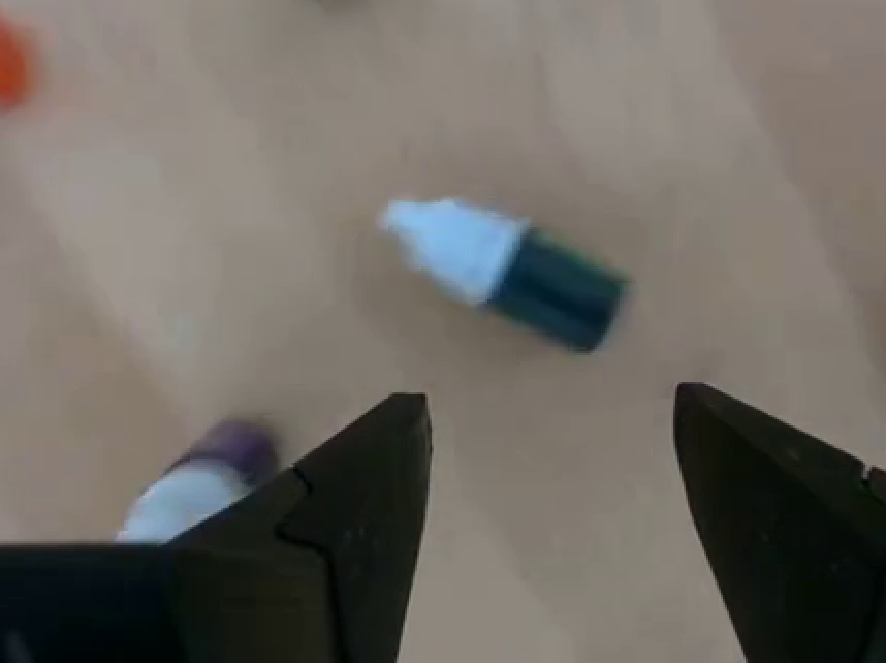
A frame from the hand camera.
**Question:** fingertips to the purple-banded bottle at column 199, row 478, forward component along the gripper's axis only in centimeters? Answer in JSON.
**Answer:** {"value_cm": 1.0}

**Question:** What lateral correction lines the TCP up with the purple-banded bottle at column 199, row 478 in centimeters? Answer in JSON. Count right as positive.
**Answer:** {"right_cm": -6.7}

**Question:** Please tell me how far I should go up or down in the gripper's frame to center on the purple-banded bottle at column 199, row 478. I need it in centimeters. Answer in JSON. Count down as positive.
**Answer:** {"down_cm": 2.1}

